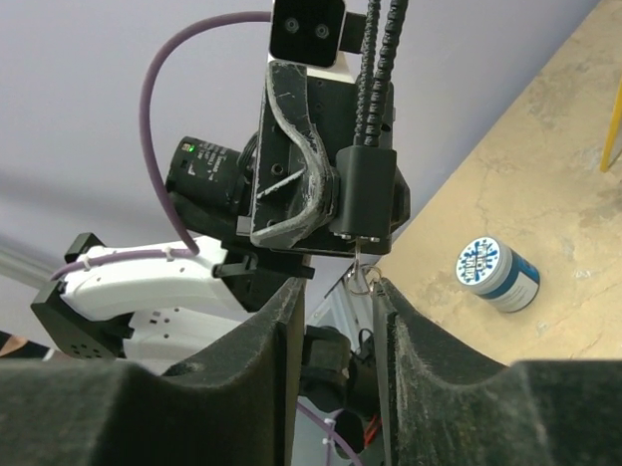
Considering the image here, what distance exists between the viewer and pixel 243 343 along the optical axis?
0.293 ft

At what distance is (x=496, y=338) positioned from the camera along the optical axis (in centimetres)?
47.5

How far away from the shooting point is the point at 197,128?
0.670 metres

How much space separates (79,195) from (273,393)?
2.387ft

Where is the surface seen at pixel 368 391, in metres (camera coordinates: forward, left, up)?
(0.547, -0.074, -0.204)

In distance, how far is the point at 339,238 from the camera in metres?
0.227

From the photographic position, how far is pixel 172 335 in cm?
49.1

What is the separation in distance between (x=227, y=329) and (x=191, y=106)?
33.9cm

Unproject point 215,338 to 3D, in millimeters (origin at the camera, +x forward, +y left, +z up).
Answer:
(504, 109, -121)

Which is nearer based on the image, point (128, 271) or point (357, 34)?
point (357, 34)

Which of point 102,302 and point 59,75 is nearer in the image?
point 102,302

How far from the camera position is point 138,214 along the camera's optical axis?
0.729 metres

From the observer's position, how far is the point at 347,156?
0.147m

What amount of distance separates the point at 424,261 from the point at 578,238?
0.247 meters

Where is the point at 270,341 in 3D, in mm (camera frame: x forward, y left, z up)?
(89, 8, -22)

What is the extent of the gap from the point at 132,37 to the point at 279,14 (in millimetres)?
441

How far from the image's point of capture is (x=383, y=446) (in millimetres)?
531

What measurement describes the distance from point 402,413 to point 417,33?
0.669m

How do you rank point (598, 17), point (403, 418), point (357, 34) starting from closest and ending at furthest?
1. point (403, 418)
2. point (357, 34)
3. point (598, 17)

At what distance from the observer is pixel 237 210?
30.8cm

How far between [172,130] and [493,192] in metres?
0.482

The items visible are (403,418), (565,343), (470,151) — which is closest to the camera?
(403,418)

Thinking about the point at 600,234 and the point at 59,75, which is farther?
the point at 59,75
